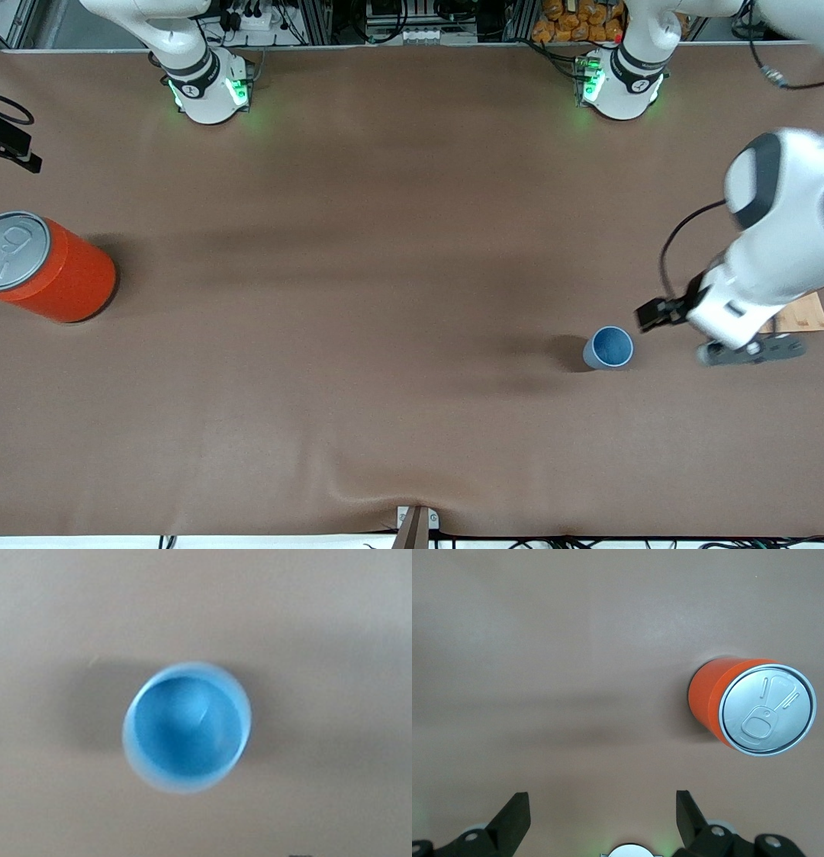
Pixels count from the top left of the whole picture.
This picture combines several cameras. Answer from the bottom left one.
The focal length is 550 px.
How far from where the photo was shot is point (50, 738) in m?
0.445

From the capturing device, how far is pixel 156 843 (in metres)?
0.467

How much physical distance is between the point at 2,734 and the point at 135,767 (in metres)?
0.113

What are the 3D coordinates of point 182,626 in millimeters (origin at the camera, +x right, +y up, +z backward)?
(-20, 62, -442)

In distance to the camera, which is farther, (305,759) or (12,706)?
(305,759)

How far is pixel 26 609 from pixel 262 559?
0.194 meters

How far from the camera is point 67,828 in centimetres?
45.7

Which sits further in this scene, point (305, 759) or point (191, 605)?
point (305, 759)

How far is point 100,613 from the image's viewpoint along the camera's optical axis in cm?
43.3

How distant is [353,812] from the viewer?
0.480 meters

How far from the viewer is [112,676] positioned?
442 millimetres

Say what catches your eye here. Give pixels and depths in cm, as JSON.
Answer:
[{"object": "cup", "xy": [187, 727], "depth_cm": 44.8}]

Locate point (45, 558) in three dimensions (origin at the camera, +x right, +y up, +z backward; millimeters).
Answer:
(-127, 115, -423)

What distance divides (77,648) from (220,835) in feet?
0.646

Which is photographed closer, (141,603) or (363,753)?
(141,603)

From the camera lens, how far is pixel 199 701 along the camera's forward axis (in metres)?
0.448

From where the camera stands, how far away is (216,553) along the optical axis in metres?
0.436

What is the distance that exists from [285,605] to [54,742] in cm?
21.8
